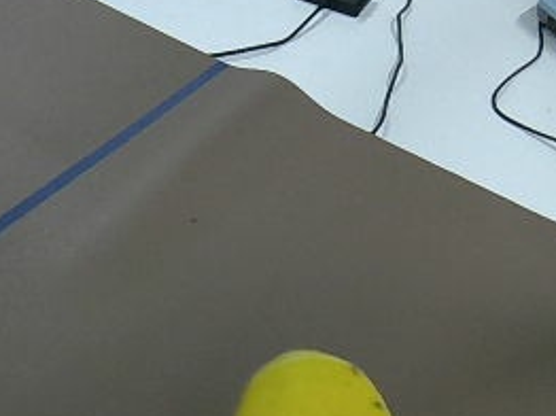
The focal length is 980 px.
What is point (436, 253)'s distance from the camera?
2.028ft

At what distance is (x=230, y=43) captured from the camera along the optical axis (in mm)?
965

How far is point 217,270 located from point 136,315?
2.34 inches

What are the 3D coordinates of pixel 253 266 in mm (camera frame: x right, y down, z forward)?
(-15, 36, 597)

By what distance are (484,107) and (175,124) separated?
0.351 metres

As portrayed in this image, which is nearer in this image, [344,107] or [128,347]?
[128,347]

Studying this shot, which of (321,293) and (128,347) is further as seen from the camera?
(321,293)

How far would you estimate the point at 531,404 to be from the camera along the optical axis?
536 millimetres

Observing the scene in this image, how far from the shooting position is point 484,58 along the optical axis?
982mm

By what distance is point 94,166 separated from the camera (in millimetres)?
652

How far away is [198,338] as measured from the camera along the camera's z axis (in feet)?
1.805

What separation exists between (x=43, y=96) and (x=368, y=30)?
0.404 m

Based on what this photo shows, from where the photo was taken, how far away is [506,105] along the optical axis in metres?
0.928

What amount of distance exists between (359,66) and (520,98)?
0.155 meters

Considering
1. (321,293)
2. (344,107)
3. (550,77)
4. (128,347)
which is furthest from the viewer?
(550,77)

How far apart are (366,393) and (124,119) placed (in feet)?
1.720

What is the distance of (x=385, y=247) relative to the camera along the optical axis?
0.619 metres

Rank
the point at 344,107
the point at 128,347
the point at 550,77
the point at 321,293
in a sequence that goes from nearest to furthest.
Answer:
the point at 128,347, the point at 321,293, the point at 344,107, the point at 550,77

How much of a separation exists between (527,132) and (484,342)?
14.96 inches

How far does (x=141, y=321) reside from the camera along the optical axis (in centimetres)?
55.6

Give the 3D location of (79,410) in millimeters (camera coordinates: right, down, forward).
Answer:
(-105, 107, 507)

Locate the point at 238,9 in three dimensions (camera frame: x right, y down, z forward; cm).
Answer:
(-4.0, -19.8, 101.0)
